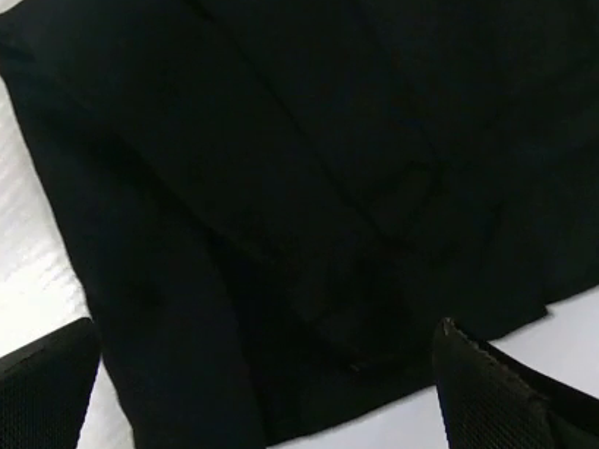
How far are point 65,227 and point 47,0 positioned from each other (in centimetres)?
7.5

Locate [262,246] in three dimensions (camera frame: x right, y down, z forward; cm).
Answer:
(-1.3, 0.8, 20.8)

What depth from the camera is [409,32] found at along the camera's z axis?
0.211 m

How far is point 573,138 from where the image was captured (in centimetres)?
23.8

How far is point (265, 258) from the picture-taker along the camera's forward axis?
0.687 feet

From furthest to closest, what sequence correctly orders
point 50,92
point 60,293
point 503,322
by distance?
point 503,322
point 60,293
point 50,92

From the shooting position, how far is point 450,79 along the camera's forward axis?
21.9cm

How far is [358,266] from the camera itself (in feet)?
0.721

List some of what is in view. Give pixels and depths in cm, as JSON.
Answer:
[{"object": "skirt", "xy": [192, 440], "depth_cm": 21.5}]

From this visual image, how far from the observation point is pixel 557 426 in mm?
80

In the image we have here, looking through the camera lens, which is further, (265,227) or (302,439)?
(302,439)

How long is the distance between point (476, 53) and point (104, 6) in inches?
5.23

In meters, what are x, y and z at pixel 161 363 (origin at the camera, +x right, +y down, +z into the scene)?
(-0.051, 0.051, 0.207)

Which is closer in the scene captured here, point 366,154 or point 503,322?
point 366,154

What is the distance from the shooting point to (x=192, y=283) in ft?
0.672

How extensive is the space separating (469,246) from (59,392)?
0.544 feet

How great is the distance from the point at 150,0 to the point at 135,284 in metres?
0.095

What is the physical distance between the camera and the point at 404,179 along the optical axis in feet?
0.719
